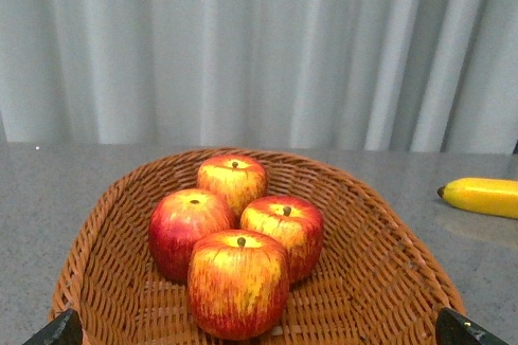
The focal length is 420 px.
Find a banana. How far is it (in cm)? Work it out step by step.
Position in the image: (497, 197)
Endpoints: (493, 215), (500, 179)
Apparent size = sqrt((500 - 493)**2 + (215 - 179)**2) = 37 px
Real size ~ 4.1 cm
Depth = focal length * real size / apparent size = 420 * 4.1 / 37 = 46.5 cm
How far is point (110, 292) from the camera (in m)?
0.285
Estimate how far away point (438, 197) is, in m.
0.514
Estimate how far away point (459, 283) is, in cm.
36.3
